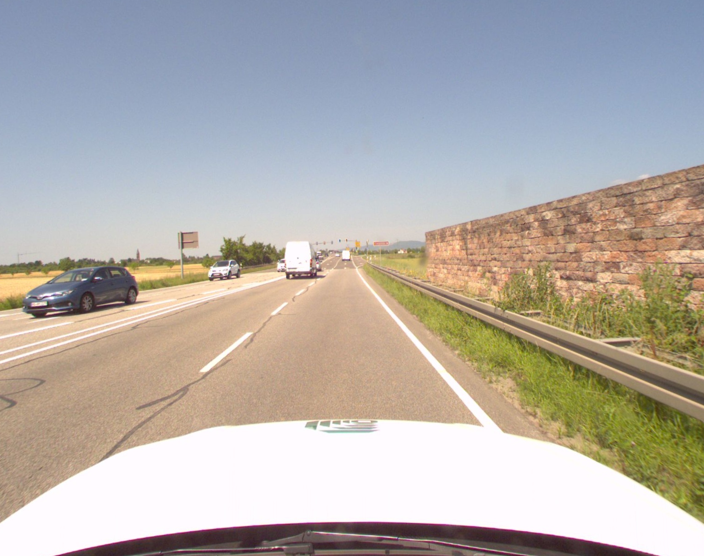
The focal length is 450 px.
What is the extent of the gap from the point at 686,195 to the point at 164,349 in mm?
7795

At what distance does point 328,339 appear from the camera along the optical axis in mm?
8207

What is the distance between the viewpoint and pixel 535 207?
8.66 m

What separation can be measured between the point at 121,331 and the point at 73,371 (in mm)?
3764

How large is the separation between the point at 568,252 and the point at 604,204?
131 centimetres

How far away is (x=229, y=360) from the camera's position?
265 inches

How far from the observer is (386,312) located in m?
11.9

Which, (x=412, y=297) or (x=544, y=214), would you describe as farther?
(x=412, y=297)

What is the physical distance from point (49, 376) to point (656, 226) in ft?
26.7

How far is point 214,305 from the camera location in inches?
579

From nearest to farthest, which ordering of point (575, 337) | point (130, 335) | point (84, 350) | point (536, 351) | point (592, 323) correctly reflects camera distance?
point (575, 337) < point (592, 323) < point (536, 351) < point (84, 350) < point (130, 335)

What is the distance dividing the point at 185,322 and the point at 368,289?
10.9 meters

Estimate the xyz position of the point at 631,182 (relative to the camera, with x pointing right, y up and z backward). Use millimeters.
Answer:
(3758, 1290, -6109)

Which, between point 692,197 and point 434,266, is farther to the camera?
point 434,266

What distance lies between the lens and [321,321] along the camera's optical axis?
10.6 meters

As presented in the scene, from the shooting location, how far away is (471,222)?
12475 mm

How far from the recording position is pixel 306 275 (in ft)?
104

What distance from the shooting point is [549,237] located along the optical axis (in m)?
8.33

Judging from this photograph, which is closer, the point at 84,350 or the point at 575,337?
the point at 575,337

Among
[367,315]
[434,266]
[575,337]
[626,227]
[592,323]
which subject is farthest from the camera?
[434,266]

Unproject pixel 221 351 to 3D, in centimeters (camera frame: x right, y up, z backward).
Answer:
(-217, -119, -740)

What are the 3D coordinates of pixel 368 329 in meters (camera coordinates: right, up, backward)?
(0.32, -1.04, -9.36)

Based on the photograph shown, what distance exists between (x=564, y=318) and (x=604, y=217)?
2.21m
